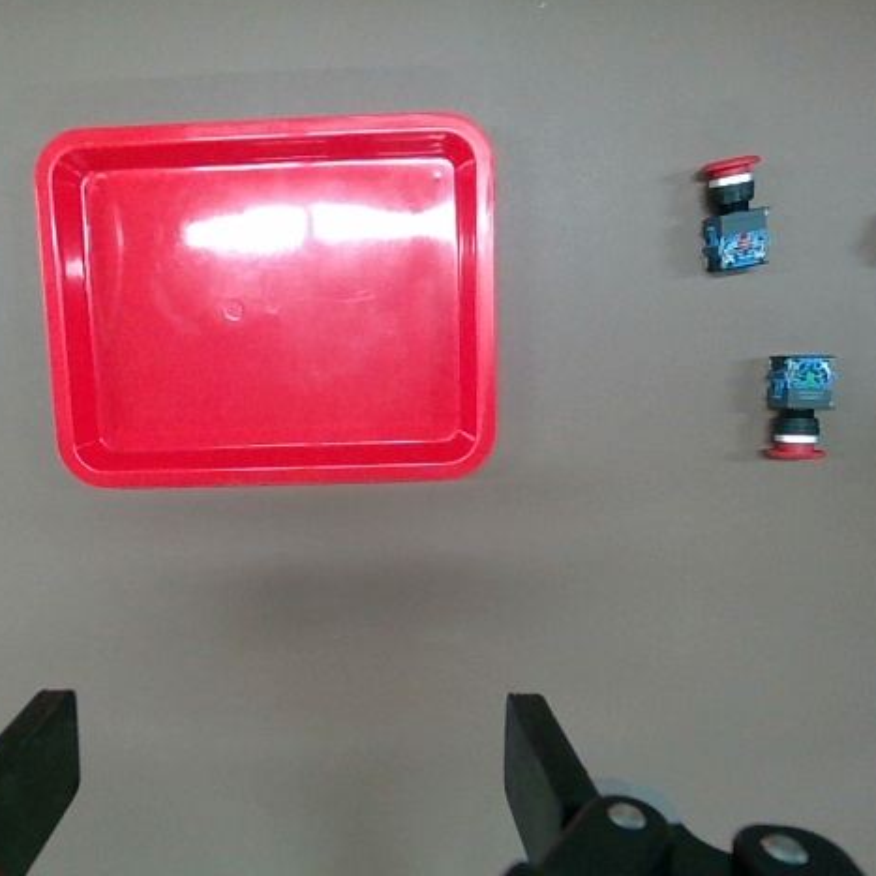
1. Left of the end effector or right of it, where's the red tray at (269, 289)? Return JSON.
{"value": "left"}
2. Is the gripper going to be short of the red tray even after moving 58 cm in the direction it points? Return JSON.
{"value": false}
